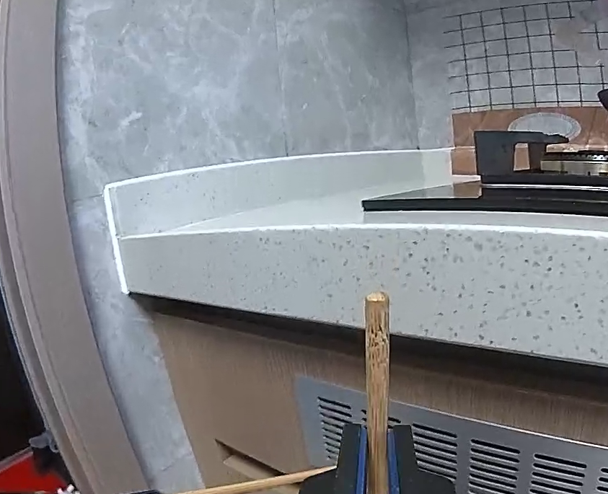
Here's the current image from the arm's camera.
which one closer to camera, pixel 327,234 or the speckled white countertop at 523,293?
=> Going with the speckled white countertop at 523,293.
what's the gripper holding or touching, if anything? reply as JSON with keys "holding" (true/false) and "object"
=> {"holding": true, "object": "wooden stick"}
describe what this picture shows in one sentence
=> A wrist-camera view of a kitchen with a speckled white counter, a black gas stove at the right, gray marble-look wall tiles, and a wood-look cabinet with a metal vent below, with wooden sticks near the gripper in the foreground.
